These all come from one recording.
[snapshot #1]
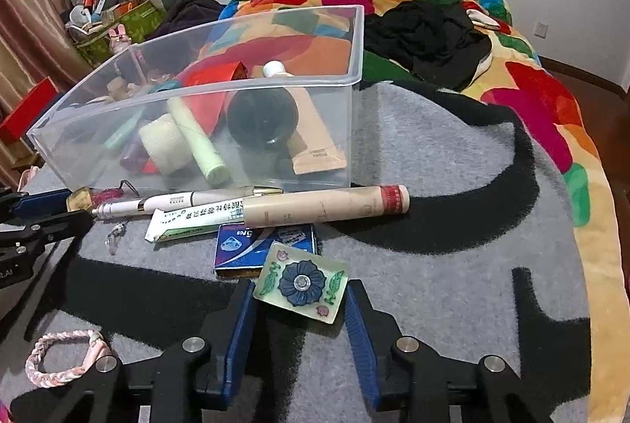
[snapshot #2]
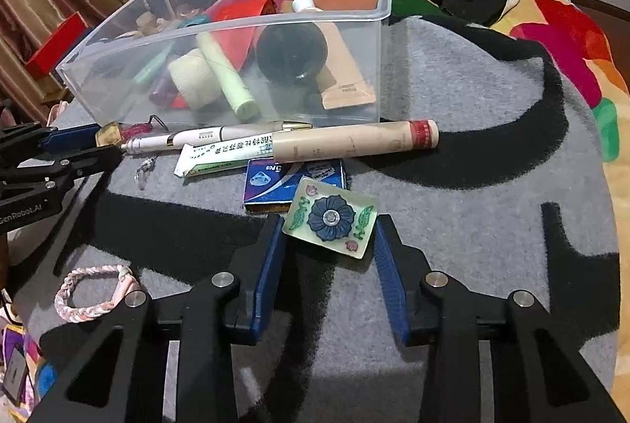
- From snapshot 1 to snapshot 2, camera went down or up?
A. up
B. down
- B
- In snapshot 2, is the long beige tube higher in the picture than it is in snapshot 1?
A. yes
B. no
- A
